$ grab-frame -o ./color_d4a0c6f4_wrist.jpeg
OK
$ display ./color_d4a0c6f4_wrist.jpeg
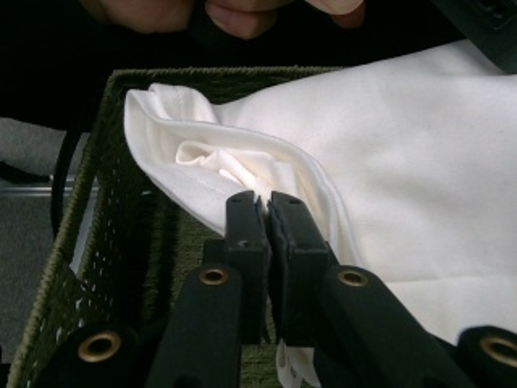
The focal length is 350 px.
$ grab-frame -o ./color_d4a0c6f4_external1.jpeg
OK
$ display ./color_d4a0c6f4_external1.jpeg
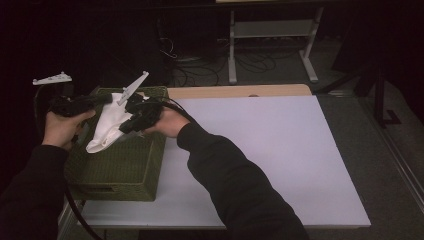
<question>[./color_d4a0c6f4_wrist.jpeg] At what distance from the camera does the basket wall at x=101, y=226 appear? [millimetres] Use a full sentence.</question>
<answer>The estimated depth of the basket wall at x=101, y=226 from the camera is 255mm.</answer>
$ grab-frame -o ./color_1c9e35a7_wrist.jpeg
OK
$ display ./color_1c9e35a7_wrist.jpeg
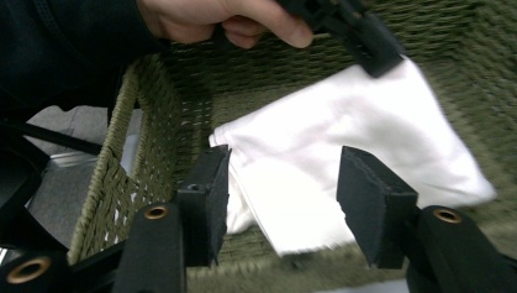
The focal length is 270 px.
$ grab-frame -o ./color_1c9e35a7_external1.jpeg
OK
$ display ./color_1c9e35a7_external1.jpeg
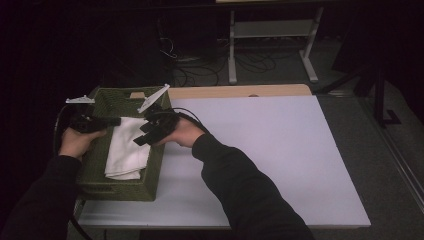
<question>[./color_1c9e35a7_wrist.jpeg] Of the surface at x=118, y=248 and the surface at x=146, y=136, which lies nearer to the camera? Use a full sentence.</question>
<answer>When the surface at x=118, y=248 and the surface at x=146, y=136 are compared by distance to the camera, the closer is the surface at x=118, y=248.</answer>
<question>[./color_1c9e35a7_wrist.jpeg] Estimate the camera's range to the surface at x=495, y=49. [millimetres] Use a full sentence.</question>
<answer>The distance between the camera and the surface at x=495, y=49 comes out to 291mm.</answer>
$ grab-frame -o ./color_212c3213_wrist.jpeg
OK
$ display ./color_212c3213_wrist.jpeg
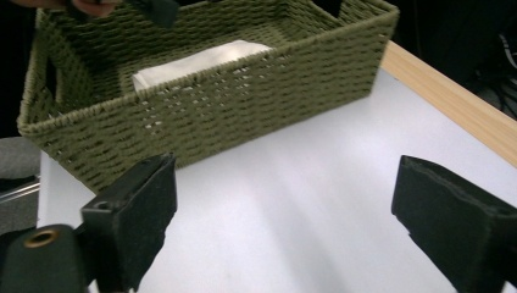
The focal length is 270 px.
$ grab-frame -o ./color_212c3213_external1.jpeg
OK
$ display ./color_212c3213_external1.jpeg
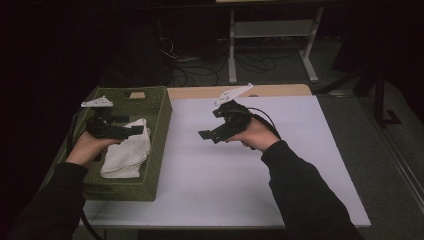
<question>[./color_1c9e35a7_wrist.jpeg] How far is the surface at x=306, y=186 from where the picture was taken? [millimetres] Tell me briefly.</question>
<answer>The depth of the surface at x=306, y=186 is 225mm.</answer>
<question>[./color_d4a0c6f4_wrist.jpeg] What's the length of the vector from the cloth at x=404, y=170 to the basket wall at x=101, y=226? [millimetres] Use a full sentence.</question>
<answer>A string stretched from the cloth at x=404, y=170 to the basket wall at x=101, y=226 would measure 210mm.</answer>
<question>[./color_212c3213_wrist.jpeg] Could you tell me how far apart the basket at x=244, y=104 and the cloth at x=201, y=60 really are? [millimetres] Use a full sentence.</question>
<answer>A string stretched from the basket at x=244, y=104 to the cloth at x=201, y=60 would measure 166mm.</answer>
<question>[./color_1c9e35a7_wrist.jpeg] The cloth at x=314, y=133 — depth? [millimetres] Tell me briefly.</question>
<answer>The cloth at x=314, y=133 lies at roughly 221mm from the camera.</answer>
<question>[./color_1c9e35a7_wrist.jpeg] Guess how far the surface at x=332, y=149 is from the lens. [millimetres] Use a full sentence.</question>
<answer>The camera sees the surface at x=332, y=149 at a depth of 220mm.</answer>
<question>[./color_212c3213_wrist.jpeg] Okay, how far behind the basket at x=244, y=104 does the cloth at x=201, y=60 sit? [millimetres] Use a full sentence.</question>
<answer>The range offset of the cloth at x=201, y=60 beyond the basket at x=244, y=104 is 121mm.</answer>
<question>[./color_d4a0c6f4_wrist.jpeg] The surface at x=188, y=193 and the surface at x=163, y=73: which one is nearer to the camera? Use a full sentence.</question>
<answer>Checking the surface at x=188, y=193 against the surface at x=163, y=73, the one with less depth is the surface at x=188, y=193.</answer>
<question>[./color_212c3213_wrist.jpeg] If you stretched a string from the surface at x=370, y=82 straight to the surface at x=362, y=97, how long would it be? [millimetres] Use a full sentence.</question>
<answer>The surface at x=362, y=97 lies at a distance from the surface at x=370, y=82 of about 23mm.</answer>
